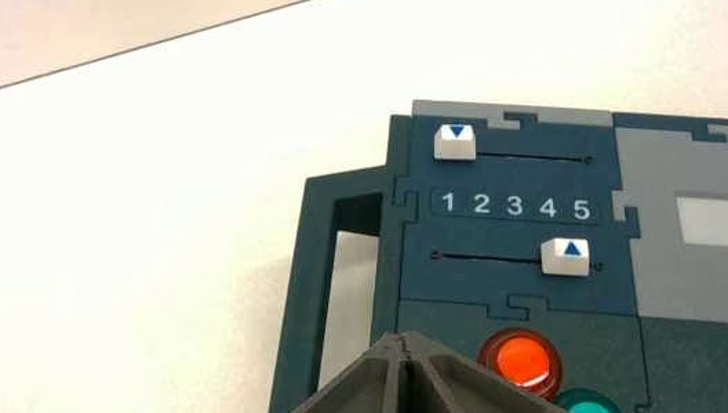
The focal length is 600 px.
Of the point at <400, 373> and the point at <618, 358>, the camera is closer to the point at <400, 373>.
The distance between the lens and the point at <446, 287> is 25.3 centimetres.
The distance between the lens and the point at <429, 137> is 29.6 centimetres.
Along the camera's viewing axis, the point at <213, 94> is 42.3 centimetres out.
